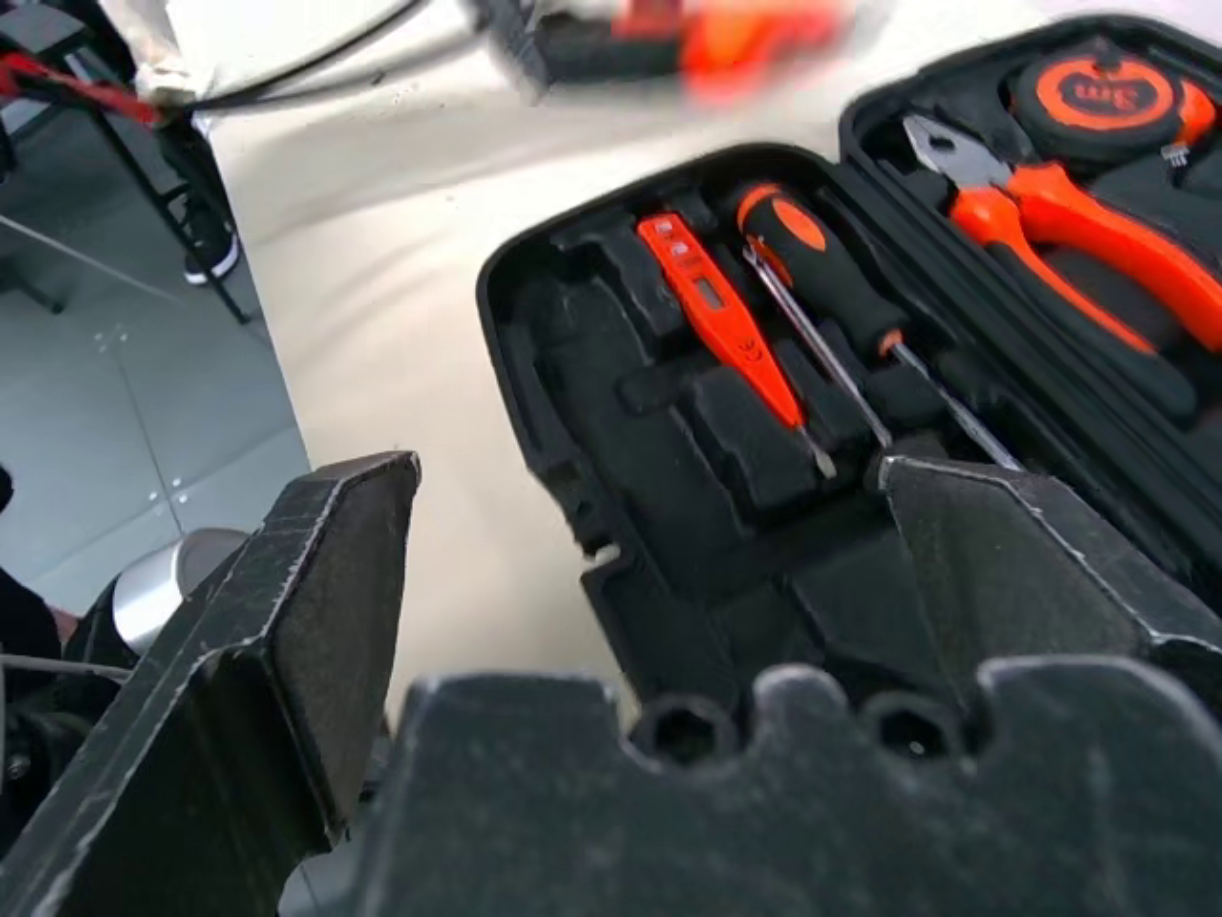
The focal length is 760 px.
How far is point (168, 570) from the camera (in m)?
0.370
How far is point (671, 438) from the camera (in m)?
0.243
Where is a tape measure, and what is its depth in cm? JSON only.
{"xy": [1096, 106], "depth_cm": 26.6}
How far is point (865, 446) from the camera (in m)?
0.216
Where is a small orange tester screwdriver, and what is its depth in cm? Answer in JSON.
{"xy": [711, 300], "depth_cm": 25.1}
